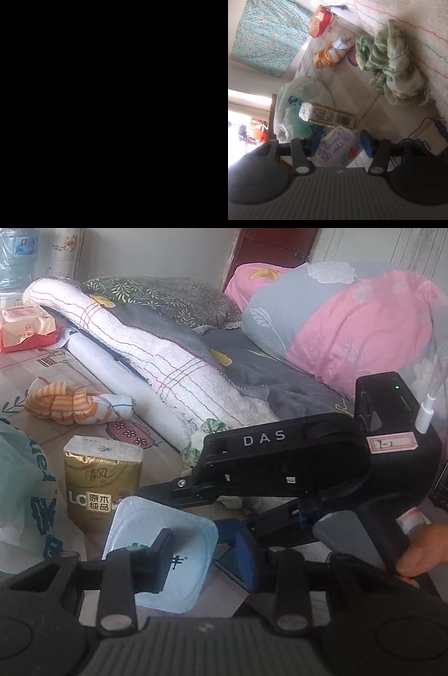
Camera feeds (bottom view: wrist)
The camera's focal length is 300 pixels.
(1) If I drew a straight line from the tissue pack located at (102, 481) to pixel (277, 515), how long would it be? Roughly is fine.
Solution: Around 13 centimeters.
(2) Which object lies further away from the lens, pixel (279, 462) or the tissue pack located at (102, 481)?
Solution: That's the tissue pack located at (102, 481).
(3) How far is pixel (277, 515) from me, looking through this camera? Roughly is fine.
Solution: That's 21 centimeters.
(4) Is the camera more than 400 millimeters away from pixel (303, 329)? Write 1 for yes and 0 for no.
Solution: 1
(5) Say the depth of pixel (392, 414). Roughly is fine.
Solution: It's 16 centimeters away.
